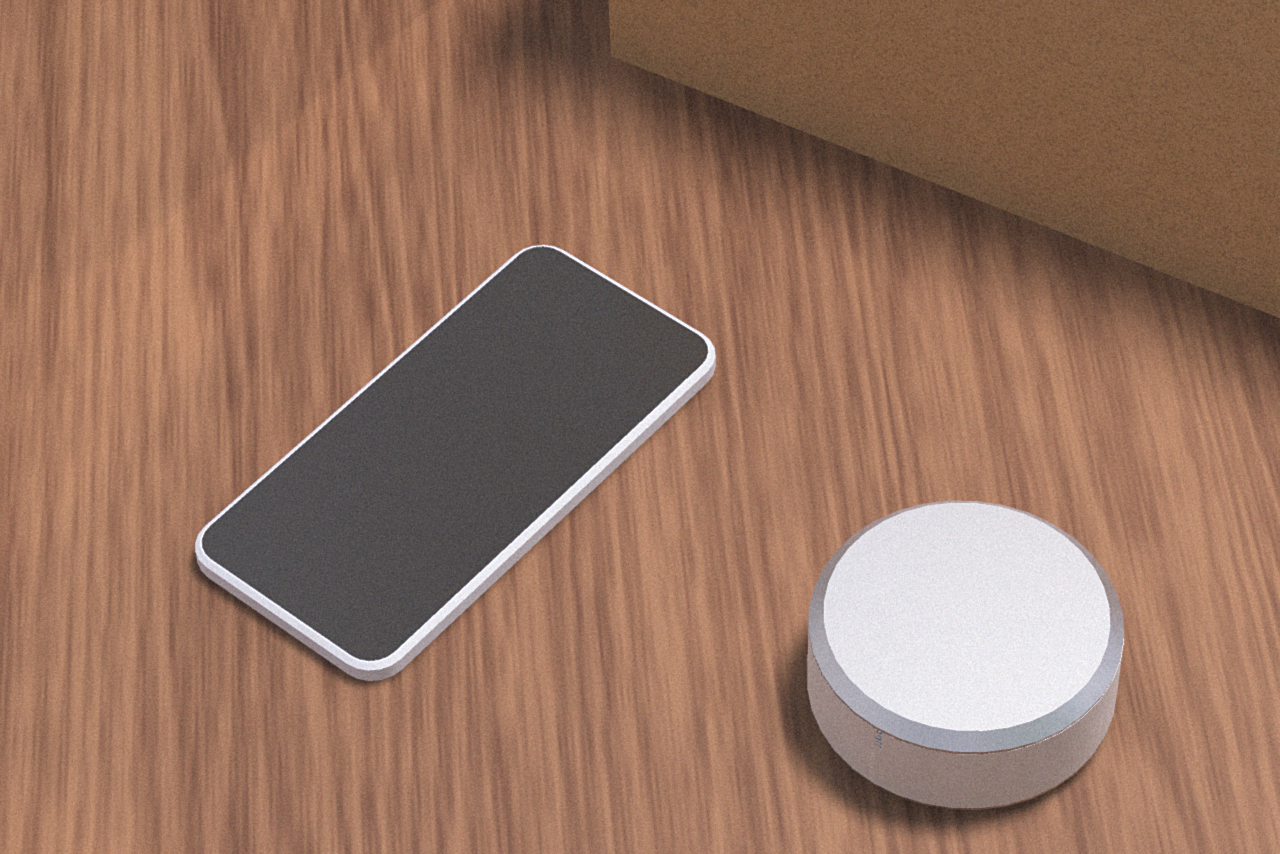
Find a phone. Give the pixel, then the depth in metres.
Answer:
(454, 461), 1.040 metres

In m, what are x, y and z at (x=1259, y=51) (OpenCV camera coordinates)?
(0.174, -0.105, 1.007)

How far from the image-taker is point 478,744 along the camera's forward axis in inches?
38.80

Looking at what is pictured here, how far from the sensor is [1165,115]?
3.427 ft

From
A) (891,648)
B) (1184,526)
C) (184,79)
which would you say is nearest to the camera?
(891,648)

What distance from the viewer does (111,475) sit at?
105.0 centimetres

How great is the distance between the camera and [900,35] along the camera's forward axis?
3.544 feet

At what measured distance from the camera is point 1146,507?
3.391 feet

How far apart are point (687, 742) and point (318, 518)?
12.9cm

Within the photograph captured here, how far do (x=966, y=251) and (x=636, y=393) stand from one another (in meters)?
0.119

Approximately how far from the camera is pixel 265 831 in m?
0.969

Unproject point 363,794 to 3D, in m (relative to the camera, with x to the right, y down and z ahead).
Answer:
(-0.075, 0.100, 0.976)

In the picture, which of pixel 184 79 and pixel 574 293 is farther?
pixel 184 79

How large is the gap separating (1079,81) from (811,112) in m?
0.104

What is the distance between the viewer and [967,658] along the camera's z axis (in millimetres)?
957

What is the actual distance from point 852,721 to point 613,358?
160mm

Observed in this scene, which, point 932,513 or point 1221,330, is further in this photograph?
point 1221,330

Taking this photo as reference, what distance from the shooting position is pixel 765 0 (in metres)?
1.101
